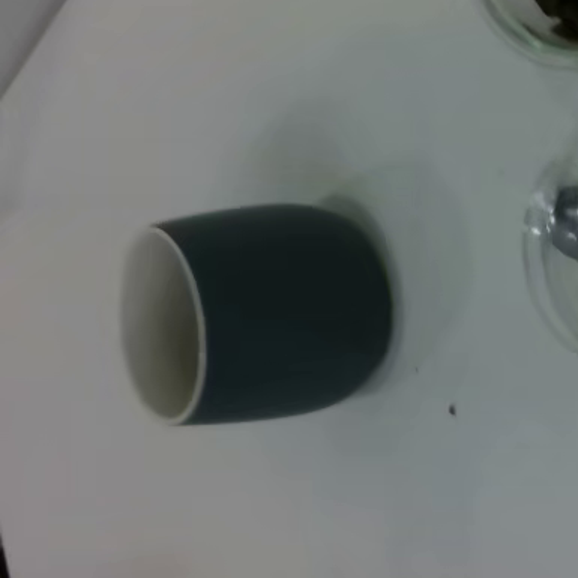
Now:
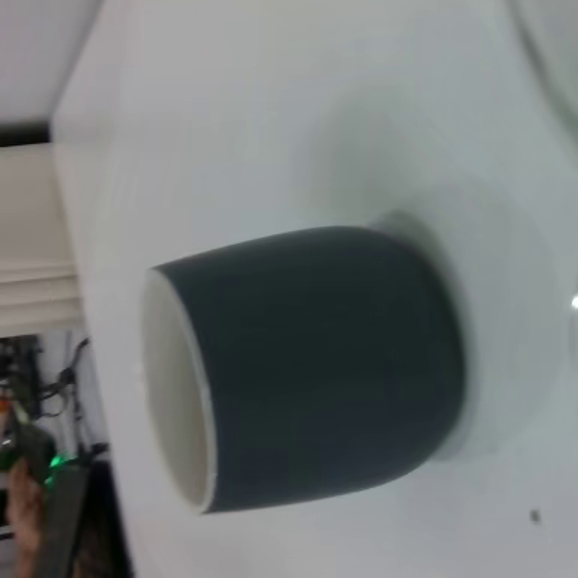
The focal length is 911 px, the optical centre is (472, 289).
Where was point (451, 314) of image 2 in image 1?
[379, 267]
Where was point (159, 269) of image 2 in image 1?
[157, 227]
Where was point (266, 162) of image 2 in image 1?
[199, 183]
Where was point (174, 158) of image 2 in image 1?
[96, 199]
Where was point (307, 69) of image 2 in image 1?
[243, 97]
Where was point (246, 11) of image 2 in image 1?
[182, 58]
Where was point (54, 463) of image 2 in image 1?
out of view
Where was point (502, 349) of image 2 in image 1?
[423, 284]
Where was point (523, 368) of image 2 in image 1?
[441, 295]
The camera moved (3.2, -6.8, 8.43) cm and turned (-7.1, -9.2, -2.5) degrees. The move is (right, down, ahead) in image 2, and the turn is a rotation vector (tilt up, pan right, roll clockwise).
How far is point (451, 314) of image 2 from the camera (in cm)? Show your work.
Match in image 1: (379, 267)
Lens distortion: small
Corrected for the turn = (379, 267) rotated by (7.1, 9.2, 2.5) degrees = (529, 152)
Disparity in y = 152 - 314 = -162 px
Pixels from centre = 152 - 289 = -137 px
Depth = (focal length × move down - pixels from centre × move ahead) / disparity = (911 × (-6.8) - (-137) × 8.43) / (-162) = (-6194.8 - (-1154.91)) / (-162) = -5039.89 / (-162) = 31.1 cm
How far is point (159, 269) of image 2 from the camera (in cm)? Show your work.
Match in image 1: (157, 227)
Lens distortion: small
Corrected for the turn = (157, 227) rotated by (7.1, 9.2, 2.5) degrees = (315, 106)
Disparity in y = 106 - 269 = -163 px
Pixels from centre = 106 - 289 = -183 px
Depth = (focal length × move down - pixels from centre × move ahead) / disparity = (911 × (-6.8) - (-183) × 8.43) / (-163) = (-6194.8 - (-1542.69)) / (-163) = -4652.11 / (-163) = 28.5 cm
